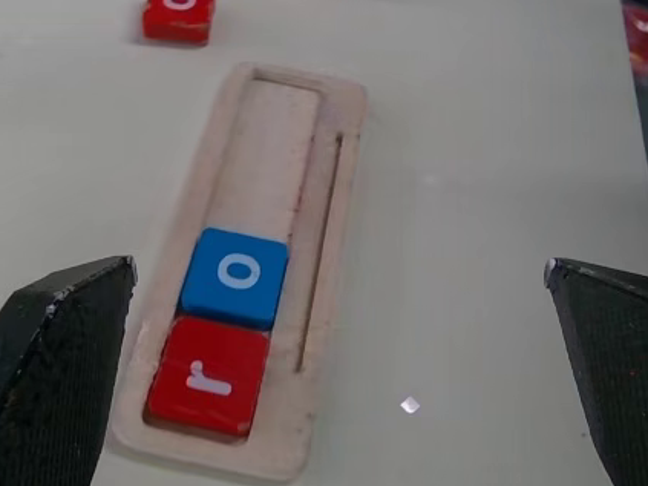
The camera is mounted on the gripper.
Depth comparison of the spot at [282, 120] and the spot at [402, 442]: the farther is the spot at [282, 120].
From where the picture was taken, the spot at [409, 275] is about 221 millimeters away.
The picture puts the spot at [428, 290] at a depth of 219 millimeters.
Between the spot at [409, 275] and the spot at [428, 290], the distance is 9 millimeters.
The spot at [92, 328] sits 82 millimeters from the camera.
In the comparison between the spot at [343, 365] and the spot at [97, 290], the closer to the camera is the spot at [97, 290].
